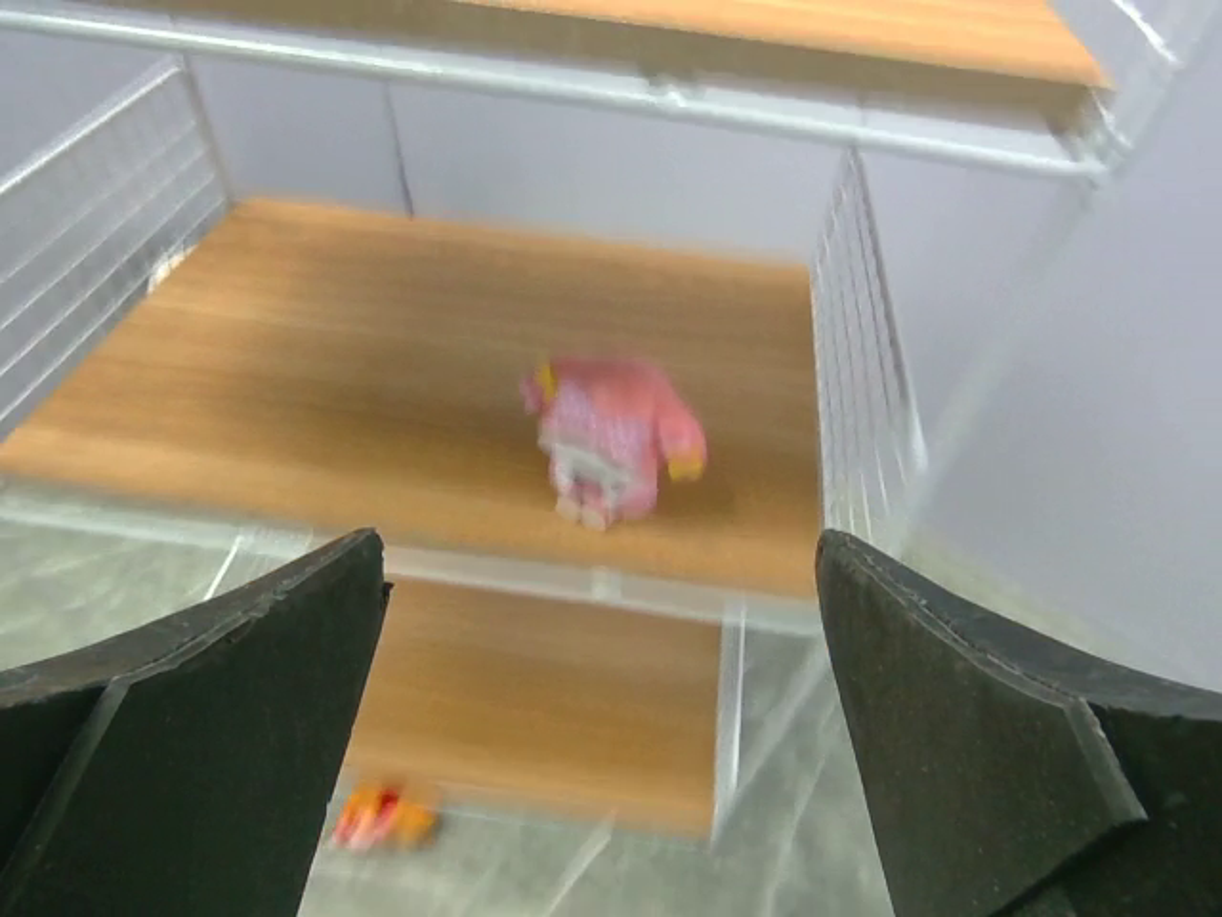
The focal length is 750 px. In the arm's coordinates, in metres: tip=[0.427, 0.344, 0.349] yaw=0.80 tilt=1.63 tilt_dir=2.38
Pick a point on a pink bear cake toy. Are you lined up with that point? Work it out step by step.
Pink bear cake toy: at (617, 421)
Spot straight below the gripper: (590, 722)
Offset right in the image: about 0.004 m
Offset up in the image: about 0.065 m
Image right, in the arm's axes = (cos(yaw), sin(yaw)) = (cos(0.80), sin(0.80)) = (0.697, 0.717)
Image up, in the arm's axes = (-sin(yaw), cos(yaw)) = (-0.717, 0.697)
Move = offset right * image right + offset up * image up = 0.004 * (0.697, 0.717) + 0.065 * (-0.717, 0.697) = (-0.044, 0.048) m
Target = tip + move = (0.427, 0.344) + (-0.044, 0.048) = (0.383, 0.392) m
Distance to move = sqrt((-0.044)^2 + 0.048^2) = 0.065 m
Lined up (within 0.02 m)? 0.065 >= 0.02, so no
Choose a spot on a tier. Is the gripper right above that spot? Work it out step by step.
Tier: at (319, 373)
Spot straight below the gripper: (590, 722)
Offset right in the image: about -0.113 m
Offset up in the image: about 0.137 m
Image right, in the arm's axes = (cos(yaw), sin(yaw)) = (cos(0.80), sin(0.80)) = (0.697, 0.717)
Image up, in the arm's axes = (-sin(yaw), cos(yaw)) = (-0.717, 0.697)
Move = offset right * image right + offset up * image up = -0.113 * (0.697, 0.717) + 0.137 * (-0.717, 0.697) = (-0.177, 0.014) m
Target = tip + move = (0.427, 0.344) + (-0.177, 0.014) = (0.250, 0.358) m
Distance to move = sqrt((-0.177)^2 + 0.014^2) = 0.178 m
Lined up (within 0.02 m)? 0.178 >= 0.02, so no
